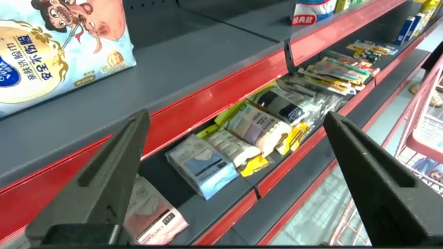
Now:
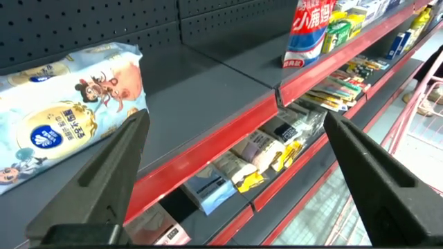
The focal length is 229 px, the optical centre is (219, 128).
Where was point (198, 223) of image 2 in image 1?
[196, 208]
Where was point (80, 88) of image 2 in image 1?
[40, 6]
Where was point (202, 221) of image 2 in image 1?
[201, 206]
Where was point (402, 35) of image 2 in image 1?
[412, 19]
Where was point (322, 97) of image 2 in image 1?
[329, 81]
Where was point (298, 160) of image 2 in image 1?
[304, 145]
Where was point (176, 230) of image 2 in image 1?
[172, 215]
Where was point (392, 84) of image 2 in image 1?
[398, 74]
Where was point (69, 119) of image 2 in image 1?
[28, 50]
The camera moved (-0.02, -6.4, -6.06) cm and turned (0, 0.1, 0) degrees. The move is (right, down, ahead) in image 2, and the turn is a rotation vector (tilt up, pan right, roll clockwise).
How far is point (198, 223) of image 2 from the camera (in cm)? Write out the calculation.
Same point in image 1: (196, 208)
Lens distortion: small
Corrected for the turn = (196, 208) rotated by (0, -0.1, 0) degrees = (196, 208)
Parallax in y = 208 − 223 = -15 px
Pixels from centre = 208 − 128 = 80 px
Depth = (focal length × move down − pixels from centre × move ahead) ÷ parallax = (229 × (-6.4) − 80 × (-6.06)) ÷ (-15) = (-1465.6 − (-484.8)) ÷ (-15) = -980.8 ÷ (-15) = 65.4 cm
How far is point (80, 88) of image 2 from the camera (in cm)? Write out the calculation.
Same point in image 1: (40, 6)
Lens distortion: small
Corrected for the turn = (40, 6) rotated by (0, -0.1, 0) degrees = (39, 6)
Parallax in y = 6 − 88 = -82 px
Pixels from centre = 6 − 128 = -122 px
Depth = (focal length × move down − pixels from centre × move ahead) ÷ parallax = (229 × (-6.4) − (-122) × (-6.06)) ÷ (-82) = (-1465.6 − 739.32) ÷ (-82) = -2204.92 ÷ (-82) = 26.9 cm
